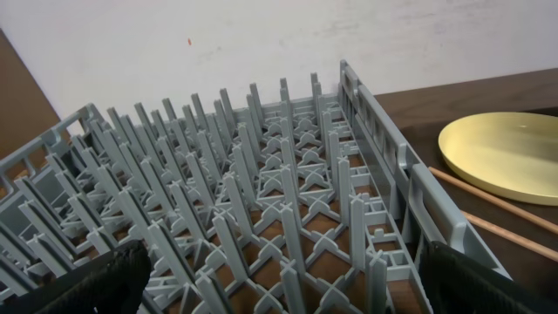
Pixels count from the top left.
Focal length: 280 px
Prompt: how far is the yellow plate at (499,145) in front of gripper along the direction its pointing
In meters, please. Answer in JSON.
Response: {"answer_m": 0.270}

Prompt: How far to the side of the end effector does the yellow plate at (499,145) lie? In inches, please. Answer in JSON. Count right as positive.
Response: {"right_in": 11.3}

